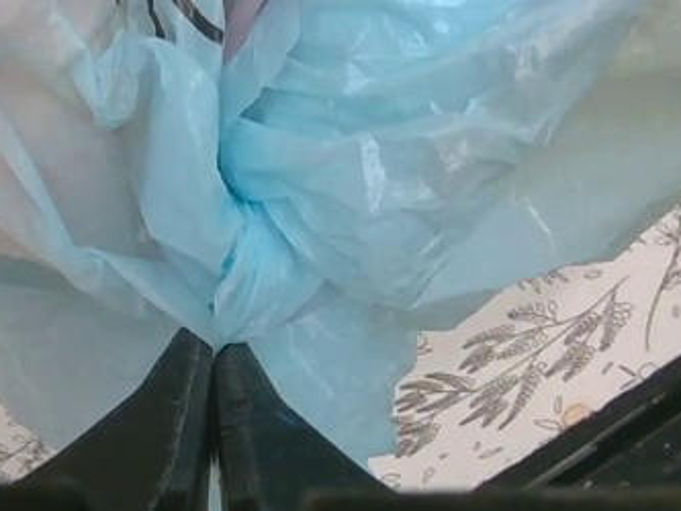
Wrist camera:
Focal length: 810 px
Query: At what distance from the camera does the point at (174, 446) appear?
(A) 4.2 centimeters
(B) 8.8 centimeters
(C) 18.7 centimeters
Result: (B)
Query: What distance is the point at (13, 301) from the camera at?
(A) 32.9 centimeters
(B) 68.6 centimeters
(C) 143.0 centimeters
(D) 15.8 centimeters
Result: (D)
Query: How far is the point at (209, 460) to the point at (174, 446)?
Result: 0.5 centimeters
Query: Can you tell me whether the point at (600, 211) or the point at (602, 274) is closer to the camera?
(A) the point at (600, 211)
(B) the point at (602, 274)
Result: (A)
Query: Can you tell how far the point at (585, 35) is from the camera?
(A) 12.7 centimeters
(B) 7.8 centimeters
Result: (A)
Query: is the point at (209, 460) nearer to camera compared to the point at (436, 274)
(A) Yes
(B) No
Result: (A)
